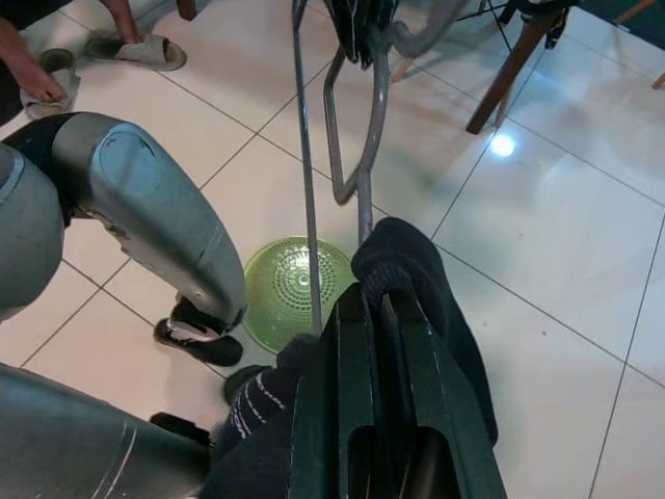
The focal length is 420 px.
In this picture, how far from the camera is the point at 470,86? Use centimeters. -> 120.4 cm
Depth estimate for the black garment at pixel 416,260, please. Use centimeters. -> 11.1 cm
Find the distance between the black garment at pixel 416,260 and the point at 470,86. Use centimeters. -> 124.7 cm
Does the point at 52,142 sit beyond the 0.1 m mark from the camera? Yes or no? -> yes
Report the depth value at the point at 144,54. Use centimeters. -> 110.0 cm
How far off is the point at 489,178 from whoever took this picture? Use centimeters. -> 105.9 cm
